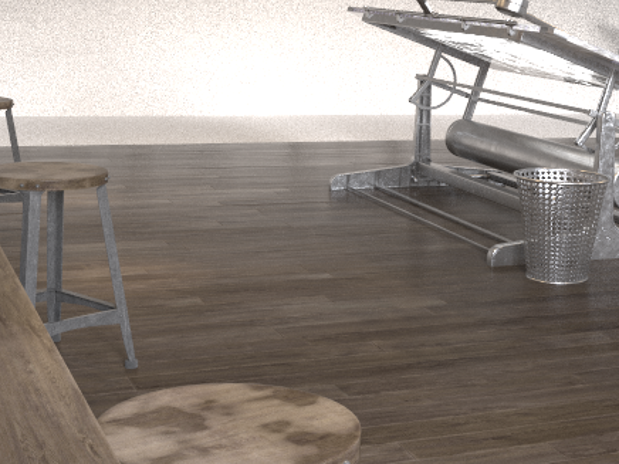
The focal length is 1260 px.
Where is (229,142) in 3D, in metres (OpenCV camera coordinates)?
(-0.50, -0.56, 8.01)

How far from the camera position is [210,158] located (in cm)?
729

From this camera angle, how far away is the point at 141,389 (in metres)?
3.32

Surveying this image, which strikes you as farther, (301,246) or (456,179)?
(456,179)

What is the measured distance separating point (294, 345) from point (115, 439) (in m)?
2.21

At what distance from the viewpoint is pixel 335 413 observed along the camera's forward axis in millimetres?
1598

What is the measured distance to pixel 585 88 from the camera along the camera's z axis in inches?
414

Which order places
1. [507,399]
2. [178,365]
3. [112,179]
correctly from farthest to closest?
1. [112,179]
2. [178,365]
3. [507,399]

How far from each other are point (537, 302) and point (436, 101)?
6.00 meters

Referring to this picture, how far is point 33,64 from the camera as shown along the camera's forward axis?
8.99m

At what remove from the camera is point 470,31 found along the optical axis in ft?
16.5

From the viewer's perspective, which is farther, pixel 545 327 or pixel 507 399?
pixel 545 327

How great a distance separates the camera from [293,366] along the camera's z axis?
11.5 ft

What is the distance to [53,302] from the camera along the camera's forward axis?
12.1 ft

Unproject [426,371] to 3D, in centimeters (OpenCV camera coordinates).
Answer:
(32, 37, 349)

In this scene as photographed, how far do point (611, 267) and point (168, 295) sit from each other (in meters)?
1.68

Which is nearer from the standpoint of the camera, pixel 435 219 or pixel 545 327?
pixel 545 327

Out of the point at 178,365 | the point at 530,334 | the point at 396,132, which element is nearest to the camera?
the point at 178,365

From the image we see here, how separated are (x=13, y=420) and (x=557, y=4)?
31.6ft

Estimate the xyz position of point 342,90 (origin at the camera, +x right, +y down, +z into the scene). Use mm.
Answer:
(253, -1097, 9787)

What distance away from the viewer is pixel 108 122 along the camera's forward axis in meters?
8.83

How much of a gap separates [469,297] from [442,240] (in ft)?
3.02

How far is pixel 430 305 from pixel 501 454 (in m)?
1.30
